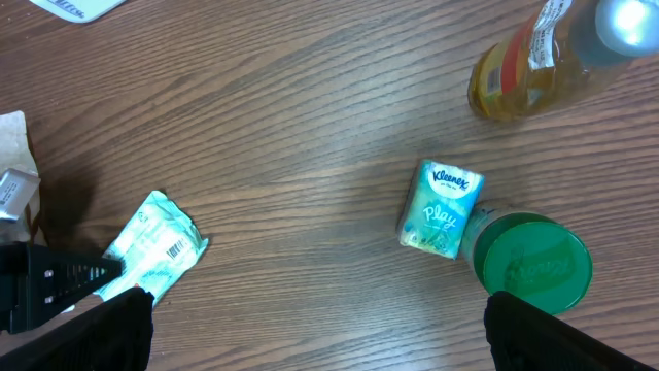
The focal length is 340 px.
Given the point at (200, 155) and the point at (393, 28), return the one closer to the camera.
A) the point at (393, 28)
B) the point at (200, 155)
A
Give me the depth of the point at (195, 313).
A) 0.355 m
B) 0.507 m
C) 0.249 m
A
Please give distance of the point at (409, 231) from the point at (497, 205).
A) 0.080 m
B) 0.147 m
A
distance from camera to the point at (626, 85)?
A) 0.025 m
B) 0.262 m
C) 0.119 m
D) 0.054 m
B
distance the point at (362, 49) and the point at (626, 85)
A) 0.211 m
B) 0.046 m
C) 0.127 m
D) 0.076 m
A
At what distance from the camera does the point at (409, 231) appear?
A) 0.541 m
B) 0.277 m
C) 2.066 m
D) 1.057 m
B
